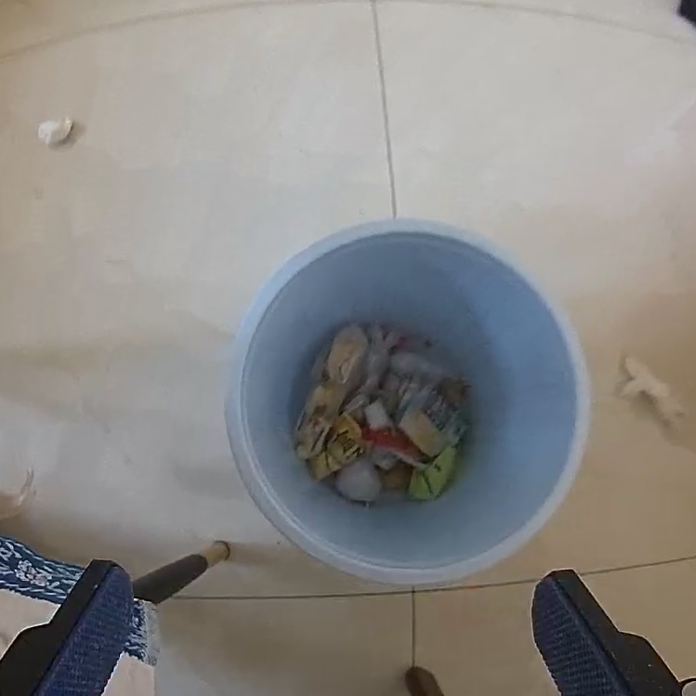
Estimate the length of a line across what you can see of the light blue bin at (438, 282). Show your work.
Real size ≈ 23.2 cm
Opposite edges: (278, 529), (528, 279)
Size in the image = sqrt((528 - 278)^2 + (529 - 279)^2) = 354 px
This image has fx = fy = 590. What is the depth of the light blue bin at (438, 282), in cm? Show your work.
Distance = focal length * real size / size in the image = 590 * 23.2 / 354 = 38.7 cm
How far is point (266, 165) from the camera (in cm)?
63.4
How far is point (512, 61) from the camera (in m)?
0.648
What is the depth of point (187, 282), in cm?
62.6
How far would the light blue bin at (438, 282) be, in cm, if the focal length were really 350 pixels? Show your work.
Distance = focal length * real size / size in the image = 350 * 23.2 / 354 = 22.9 cm
